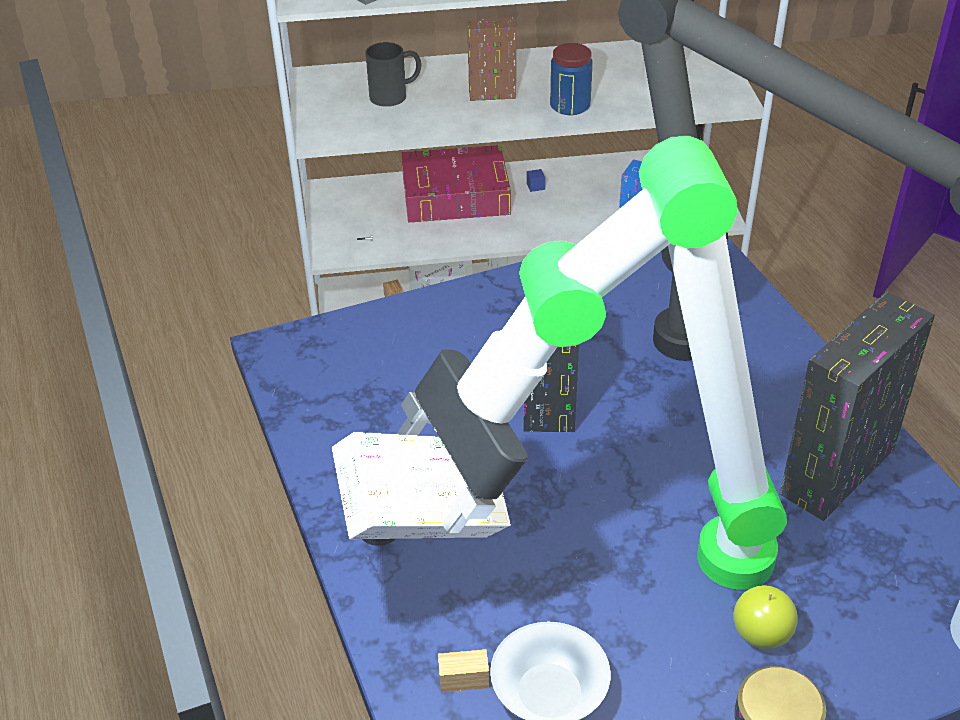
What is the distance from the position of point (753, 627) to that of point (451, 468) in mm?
349

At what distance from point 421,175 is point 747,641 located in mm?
1447

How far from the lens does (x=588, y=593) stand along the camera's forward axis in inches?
52.90

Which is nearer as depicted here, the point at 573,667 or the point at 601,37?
the point at 573,667

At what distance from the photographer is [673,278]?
1566 mm

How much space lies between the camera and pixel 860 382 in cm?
127.2

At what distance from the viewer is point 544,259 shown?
1085 mm

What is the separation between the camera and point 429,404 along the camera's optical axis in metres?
1.19

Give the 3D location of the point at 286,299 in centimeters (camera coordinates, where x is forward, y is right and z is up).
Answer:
(274.1, -43.0, 13.5)

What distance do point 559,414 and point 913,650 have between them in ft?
1.57

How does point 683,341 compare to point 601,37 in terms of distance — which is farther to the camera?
point 601,37

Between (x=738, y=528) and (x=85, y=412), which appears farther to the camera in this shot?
(x=85, y=412)

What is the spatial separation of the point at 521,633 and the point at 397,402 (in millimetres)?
406

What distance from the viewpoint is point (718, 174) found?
3.260ft

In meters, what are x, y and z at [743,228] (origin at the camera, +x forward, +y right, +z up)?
(2.448, 0.523, 0.261)

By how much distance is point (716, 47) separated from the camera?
134.4 cm

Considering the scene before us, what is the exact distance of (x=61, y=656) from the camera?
205.7 cm
